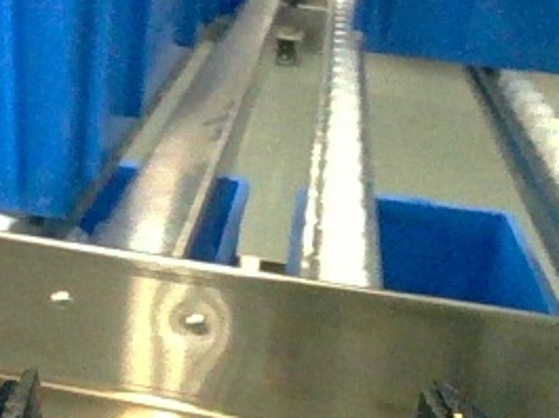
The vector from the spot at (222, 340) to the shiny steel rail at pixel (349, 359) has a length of 5.1 centimetres.
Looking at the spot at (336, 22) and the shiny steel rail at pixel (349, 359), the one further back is the spot at (336, 22).
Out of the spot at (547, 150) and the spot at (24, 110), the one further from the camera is the spot at (547, 150).
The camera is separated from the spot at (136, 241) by 38.7 centimetres.
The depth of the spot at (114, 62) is 43.5 centimetres.
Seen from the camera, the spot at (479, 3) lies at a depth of 77.0 centimetres.
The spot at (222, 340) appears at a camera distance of 34.5 centimetres.
